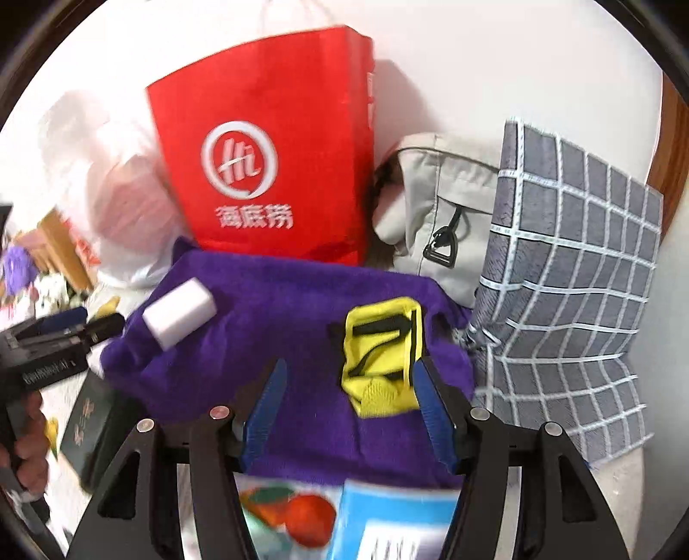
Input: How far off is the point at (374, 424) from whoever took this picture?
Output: 20.1 centimeters.
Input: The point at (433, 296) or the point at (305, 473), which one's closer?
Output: The point at (305, 473).
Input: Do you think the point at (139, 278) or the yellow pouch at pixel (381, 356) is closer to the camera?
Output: The yellow pouch at pixel (381, 356).
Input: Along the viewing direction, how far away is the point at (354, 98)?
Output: 17.9 centimeters.
